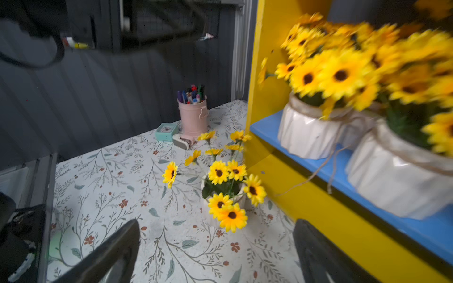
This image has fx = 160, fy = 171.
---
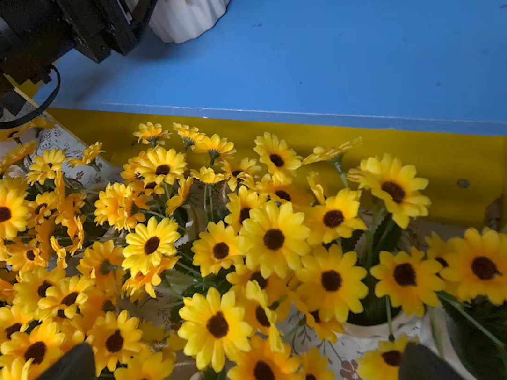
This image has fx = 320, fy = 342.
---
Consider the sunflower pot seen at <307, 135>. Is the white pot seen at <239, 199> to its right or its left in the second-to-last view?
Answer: left
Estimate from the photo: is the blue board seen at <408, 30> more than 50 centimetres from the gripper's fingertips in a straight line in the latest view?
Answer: no
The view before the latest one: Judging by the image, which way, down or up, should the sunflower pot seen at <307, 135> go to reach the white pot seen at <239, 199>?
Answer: down
